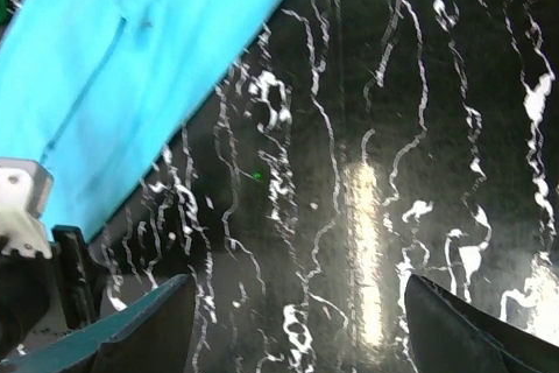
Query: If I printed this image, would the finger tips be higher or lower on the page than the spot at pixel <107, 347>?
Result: Higher.
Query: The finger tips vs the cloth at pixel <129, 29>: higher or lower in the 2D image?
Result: Lower.
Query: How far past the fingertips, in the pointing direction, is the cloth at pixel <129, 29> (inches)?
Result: 11.8 inches.
